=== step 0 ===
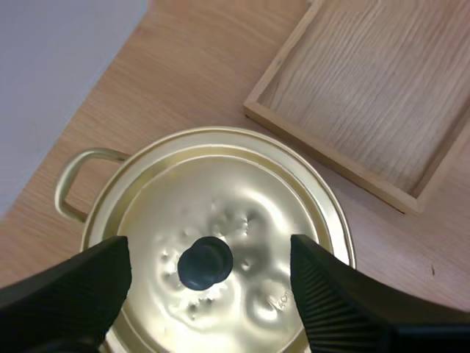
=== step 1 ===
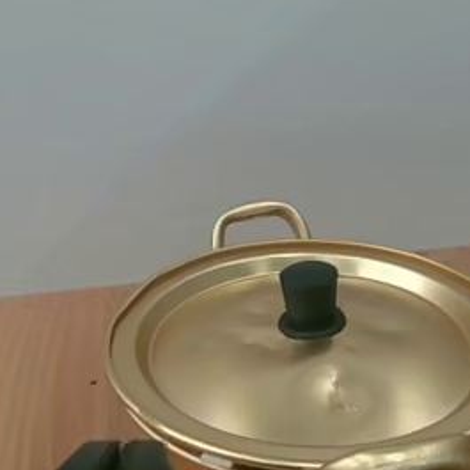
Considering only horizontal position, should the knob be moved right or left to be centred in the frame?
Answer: Left
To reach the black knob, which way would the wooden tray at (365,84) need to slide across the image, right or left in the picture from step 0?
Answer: Left
